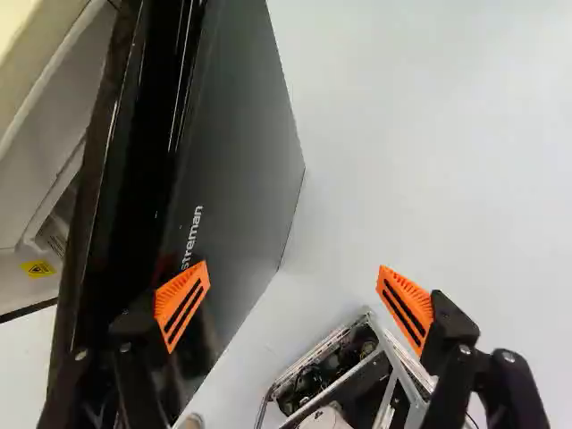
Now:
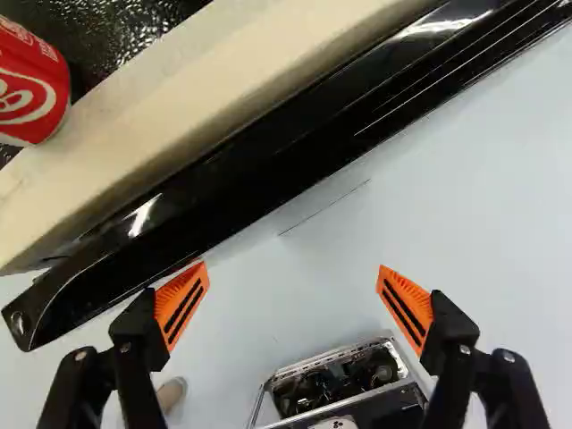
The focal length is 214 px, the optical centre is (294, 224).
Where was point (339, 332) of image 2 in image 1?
[324, 322]
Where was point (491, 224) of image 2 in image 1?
[430, 175]
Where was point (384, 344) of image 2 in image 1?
[364, 321]
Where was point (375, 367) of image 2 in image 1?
[360, 347]
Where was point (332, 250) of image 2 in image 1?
[292, 248]
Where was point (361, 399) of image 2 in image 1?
[340, 382]
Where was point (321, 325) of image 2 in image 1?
[306, 322]
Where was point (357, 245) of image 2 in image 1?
[313, 235]
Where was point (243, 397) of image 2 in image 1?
[257, 413]
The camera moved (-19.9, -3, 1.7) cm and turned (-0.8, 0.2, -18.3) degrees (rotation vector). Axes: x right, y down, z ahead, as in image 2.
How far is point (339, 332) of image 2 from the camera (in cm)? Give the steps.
In image 1: (324, 322)
Lens distortion: small
With the camera's turn undone = (324, 322) rotated by (0.8, -0.2, 18.3) degrees = (291, 323)
Shift in x = 291 - 339 = -48 px
Pixels from centre = 291 - 294 = -3 px
Depth = (focal length * move right - pixels from centre * move ahead) / shift = (214 * (-19.9) - (-3) * 1.7) / (-48) = (-4258.6 - (-5.1)) / (-48) = -4253.5 / (-48) = 88.6 cm
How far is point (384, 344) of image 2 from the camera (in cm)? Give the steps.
In image 1: (364, 321)
Lens distortion: small
With the camera's turn undone = (364, 321) rotated by (0.8, -0.2, 18.3) degrees = (329, 334)
Shift in x = 329 - 384 = -55 px
Pixels from centre = 329 - 294 = 35 px
Depth = (focal length * move right - pixels from centre * move ahead) / shift = (214 * (-19.9) - 35 * 1.7) / (-55) = (-4258.6 - 59.5) / (-55) = -4318.1 / (-55) = 78.5 cm
